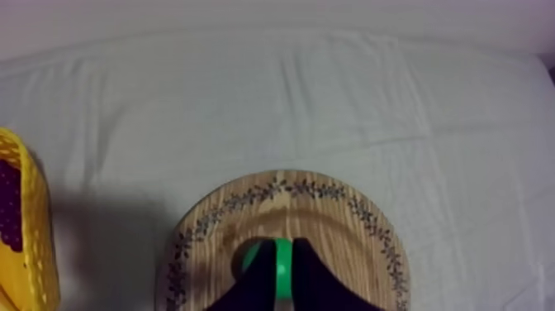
From where the camera is, is the yellow basket at (x=40, y=249) the more distant one compared to point (x=78, y=245)? True or false? False
From where the camera is, is point (x=187, y=65) the more distant one compared to point (x=446, y=74)? True or false? False
From where the camera is, is point (x=142, y=170) the more distant one compared to point (x=444, y=174)? True or false? False
